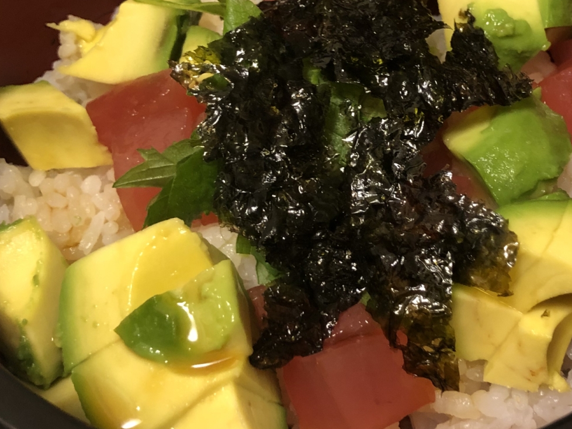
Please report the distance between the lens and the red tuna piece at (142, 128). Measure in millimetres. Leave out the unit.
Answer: 152
